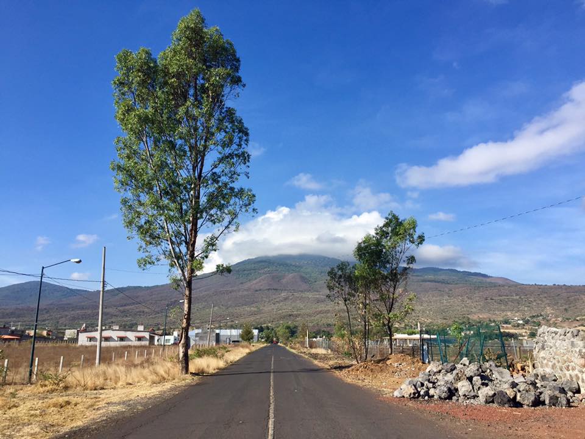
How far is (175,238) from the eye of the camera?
2673 centimetres

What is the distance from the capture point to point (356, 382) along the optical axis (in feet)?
72.8

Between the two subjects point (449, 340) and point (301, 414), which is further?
point (449, 340)

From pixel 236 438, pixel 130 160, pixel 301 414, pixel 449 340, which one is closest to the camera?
pixel 236 438

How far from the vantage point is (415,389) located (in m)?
15.3

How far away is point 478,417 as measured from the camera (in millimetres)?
11586

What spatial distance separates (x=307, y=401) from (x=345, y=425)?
4.59 metres

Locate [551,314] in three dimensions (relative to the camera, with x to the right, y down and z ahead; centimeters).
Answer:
(4333, 1597, 7131)

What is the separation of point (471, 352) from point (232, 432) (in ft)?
69.4

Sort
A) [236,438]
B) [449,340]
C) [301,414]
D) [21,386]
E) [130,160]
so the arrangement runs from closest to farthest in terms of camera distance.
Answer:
[236,438]
[301,414]
[21,386]
[130,160]
[449,340]

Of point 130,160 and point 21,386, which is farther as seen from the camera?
point 130,160

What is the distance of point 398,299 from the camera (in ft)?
102

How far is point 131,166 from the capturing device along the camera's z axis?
2514 centimetres

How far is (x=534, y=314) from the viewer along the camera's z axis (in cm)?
7394

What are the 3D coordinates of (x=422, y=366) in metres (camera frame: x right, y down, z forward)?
(8.14, 9.17, 26.62)

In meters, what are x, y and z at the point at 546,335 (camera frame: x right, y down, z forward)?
(10.34, 4.73, 17.34)

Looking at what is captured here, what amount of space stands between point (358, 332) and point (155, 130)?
78.4ft

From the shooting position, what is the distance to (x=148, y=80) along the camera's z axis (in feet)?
88.4

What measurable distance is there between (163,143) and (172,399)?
52.2ft

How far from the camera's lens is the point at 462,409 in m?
12.8

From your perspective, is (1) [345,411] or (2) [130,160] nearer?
(1) [345,411]

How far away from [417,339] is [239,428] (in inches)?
1939

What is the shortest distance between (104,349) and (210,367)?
2111 inches
